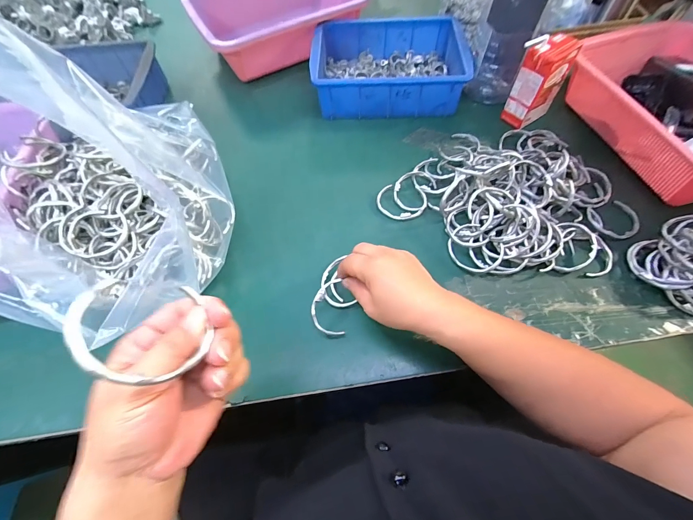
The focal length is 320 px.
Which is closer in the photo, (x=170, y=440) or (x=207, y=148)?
(x=170, y=440)

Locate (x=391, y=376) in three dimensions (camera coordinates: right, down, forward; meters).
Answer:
(0.048, 0.124, 0.336)

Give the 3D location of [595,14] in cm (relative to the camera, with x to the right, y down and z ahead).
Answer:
(42.2, -41.6, 53.6)

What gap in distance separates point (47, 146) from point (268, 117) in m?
0.299

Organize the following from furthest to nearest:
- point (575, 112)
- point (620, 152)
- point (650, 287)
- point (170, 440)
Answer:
point (575, 112)
point (620, 152)
point (650, 287)
point (170, 440)

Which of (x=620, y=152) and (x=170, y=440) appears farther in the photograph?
(x=620, y=152)

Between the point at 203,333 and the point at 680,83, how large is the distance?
627mm

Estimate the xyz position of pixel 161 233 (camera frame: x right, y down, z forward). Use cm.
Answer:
(-20.6, -3.0, 35.2)

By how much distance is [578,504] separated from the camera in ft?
0.564

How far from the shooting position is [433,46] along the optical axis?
562 mm

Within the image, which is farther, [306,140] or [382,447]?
[306,140]

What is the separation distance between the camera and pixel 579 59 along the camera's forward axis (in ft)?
1.506

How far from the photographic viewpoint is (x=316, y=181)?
0.465 meters

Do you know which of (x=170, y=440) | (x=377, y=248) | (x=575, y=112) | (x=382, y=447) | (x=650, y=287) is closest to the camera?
(x=170, y=440)

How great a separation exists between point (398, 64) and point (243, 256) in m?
0.430

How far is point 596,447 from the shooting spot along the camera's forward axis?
0.250 meters

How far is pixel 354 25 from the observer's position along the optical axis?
1.756 feet

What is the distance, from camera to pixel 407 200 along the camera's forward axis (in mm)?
437

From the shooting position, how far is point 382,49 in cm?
57.7

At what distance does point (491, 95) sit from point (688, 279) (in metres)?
0.372

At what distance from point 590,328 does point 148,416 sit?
0.416 meters

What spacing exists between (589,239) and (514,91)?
0.803ft

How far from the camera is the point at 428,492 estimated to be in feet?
0.614
